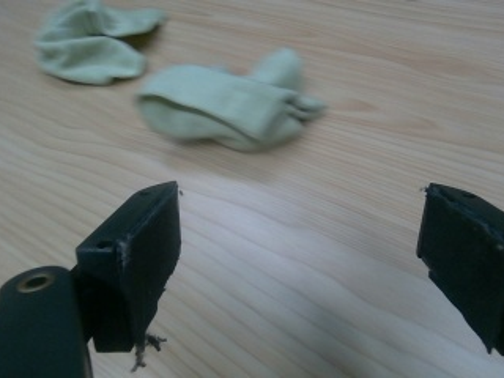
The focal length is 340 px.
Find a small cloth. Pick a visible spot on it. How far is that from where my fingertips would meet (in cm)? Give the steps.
Where the fingertips would meet: at (292, 208), depth: about 11.2 cm
Small cloth: at (200, 103), depth: about 17.7 cm
Forward = object depth - fingertip depth = 17.7 - 11.2 = 6.5 cm
Right of the fingertips: about -4.2 cm
Down from the fingertips: about -5.1 cm
Distance = sqrt(forward^2 + right^2 + down^2) = sqrt(6.5^2 + (-4.2)^2 + (-5.1)^2) = 9.3 cm
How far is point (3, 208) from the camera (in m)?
0.184
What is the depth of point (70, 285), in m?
0.062
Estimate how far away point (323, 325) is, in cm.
13.5
